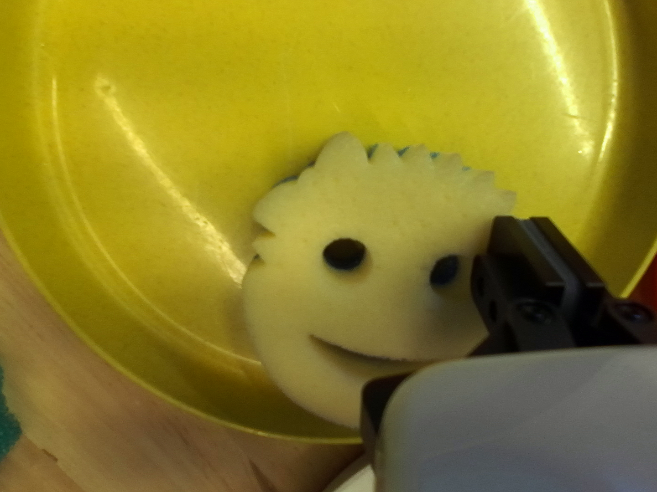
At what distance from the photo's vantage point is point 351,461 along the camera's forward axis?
0.226 m

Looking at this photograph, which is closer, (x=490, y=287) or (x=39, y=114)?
(x=490, y=287)

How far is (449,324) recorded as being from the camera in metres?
0.166

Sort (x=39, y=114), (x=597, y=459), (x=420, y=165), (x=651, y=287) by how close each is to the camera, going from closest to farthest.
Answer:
(x=597, y=459) < (x=420, y=165) < (x=39, y=114) < (x=651, y=287)

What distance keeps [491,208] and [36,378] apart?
0.198 metres

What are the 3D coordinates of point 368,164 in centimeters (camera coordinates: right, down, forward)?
(1.3, -2.6, 15.8)

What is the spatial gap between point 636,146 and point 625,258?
44 millimetres

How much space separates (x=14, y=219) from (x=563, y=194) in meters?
0.208

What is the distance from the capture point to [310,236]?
163 millimetres

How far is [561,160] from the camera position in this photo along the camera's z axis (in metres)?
0.196

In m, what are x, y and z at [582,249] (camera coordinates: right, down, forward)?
(0.104, 0.002, 0.200)

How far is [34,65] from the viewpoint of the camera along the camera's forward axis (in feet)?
0.572

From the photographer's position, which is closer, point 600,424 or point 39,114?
point 600,424

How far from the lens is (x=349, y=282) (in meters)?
0.166

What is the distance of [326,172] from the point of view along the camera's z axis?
0.523 ft

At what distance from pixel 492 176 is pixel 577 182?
0.062 m

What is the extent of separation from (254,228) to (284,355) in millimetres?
54

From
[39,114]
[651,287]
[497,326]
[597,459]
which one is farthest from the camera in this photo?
[651,287]

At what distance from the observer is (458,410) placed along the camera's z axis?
71 mm

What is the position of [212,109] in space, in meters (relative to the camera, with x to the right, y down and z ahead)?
(-0.044, -0.051, 0.185)

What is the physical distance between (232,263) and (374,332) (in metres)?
0.067

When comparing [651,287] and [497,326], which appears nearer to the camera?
[497,326]

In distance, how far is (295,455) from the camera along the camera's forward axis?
224 mm
